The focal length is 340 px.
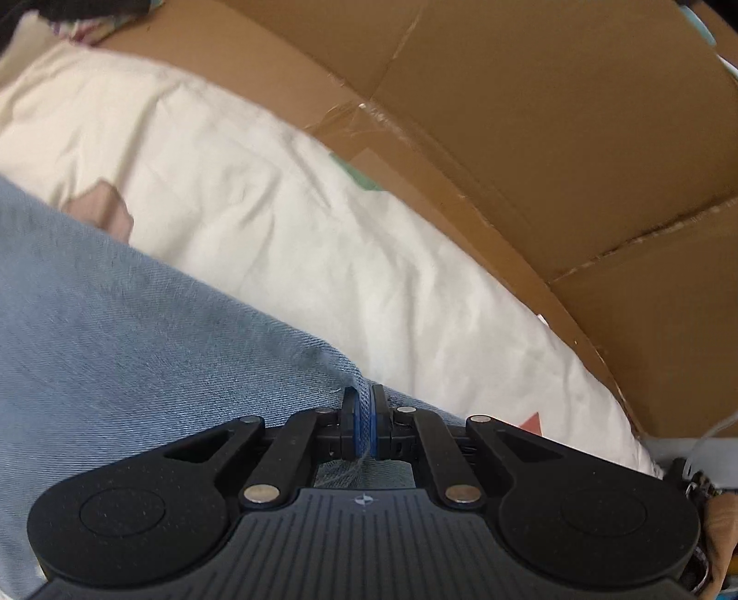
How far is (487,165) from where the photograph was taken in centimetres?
22.2

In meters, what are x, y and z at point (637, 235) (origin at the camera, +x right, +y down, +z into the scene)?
(0.176, -0.055, 0.176)

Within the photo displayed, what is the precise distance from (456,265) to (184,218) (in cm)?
16.2

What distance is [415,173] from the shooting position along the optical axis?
0.227 metres

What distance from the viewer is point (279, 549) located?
0.044 metres

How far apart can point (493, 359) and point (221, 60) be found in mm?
306

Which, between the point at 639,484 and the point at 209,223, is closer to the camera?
the point at 639,484

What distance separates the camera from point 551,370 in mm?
214

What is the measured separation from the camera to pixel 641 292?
199 mm

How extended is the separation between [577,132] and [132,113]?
0.285 meters

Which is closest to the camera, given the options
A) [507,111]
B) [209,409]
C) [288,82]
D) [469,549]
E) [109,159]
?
[469,549]

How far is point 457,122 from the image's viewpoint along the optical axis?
0.690 feet

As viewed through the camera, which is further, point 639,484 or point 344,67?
point 344,67

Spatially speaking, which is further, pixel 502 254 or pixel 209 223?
pixel 502 254

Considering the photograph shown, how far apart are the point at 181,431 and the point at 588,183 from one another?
262 millimetres

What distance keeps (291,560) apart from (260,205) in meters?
0.173

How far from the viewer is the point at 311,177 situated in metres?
0.188

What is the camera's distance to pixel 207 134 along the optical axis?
17.1 cm

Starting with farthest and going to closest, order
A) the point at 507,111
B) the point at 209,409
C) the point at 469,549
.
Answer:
the point at 507,111, the point at 209,409, the point at 469,549

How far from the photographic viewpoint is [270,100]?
20.4 cm

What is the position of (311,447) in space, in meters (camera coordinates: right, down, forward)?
(-0.016, 0.033, 0.083)

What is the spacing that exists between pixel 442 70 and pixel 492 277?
0.148 meters

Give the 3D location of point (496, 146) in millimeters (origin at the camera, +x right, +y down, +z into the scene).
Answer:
(85, -119, 206)
